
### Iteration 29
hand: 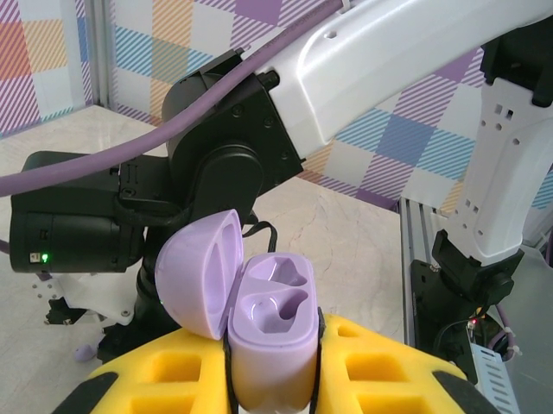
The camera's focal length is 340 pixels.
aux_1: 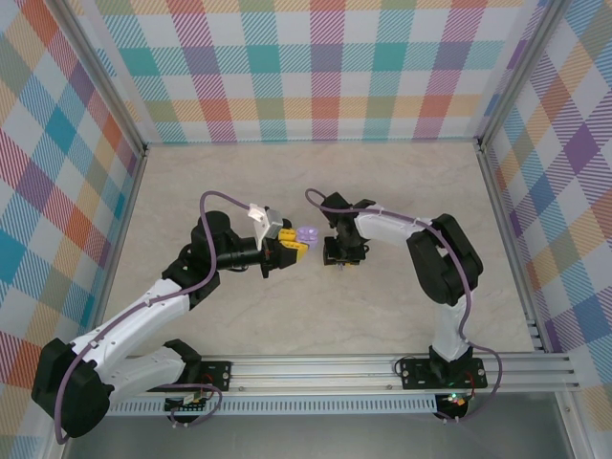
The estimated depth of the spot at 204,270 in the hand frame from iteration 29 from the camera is 66 millimeters.

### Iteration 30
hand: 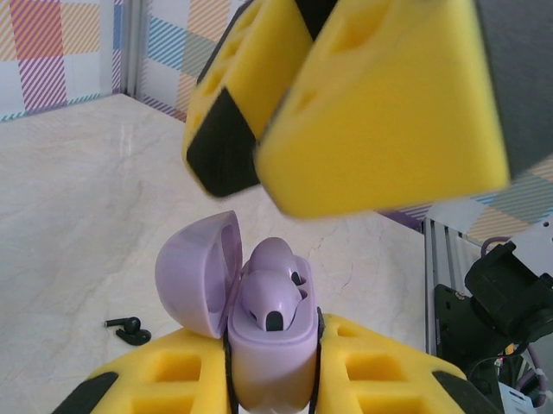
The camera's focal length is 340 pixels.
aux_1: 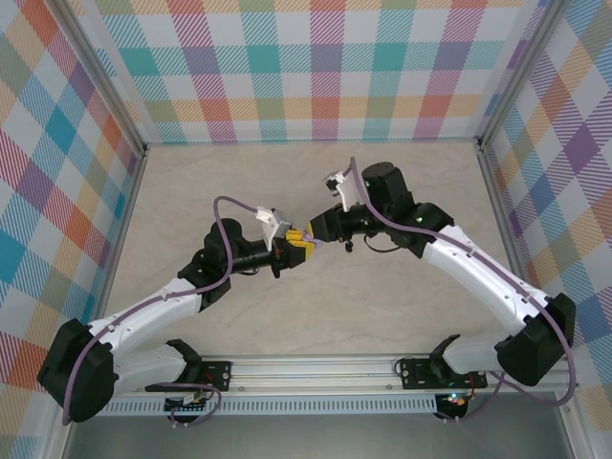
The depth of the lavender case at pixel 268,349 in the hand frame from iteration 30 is 65 millimeters.
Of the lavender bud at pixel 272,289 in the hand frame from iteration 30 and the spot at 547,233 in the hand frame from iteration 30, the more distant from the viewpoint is the spot at 547,233 in the hand frame from iteration 30.
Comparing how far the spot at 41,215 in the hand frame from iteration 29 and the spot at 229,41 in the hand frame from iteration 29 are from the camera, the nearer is the spot at 41,215 in the hand frame from iteration 29.
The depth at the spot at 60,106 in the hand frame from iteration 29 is 722 millimeters.
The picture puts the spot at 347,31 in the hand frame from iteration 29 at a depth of 165 millimeters.
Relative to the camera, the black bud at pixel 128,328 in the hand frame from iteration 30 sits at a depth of 321 millimeters.
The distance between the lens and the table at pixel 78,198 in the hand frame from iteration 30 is 451 millimeters.
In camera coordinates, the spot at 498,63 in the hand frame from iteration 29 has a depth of 259 millimeters.
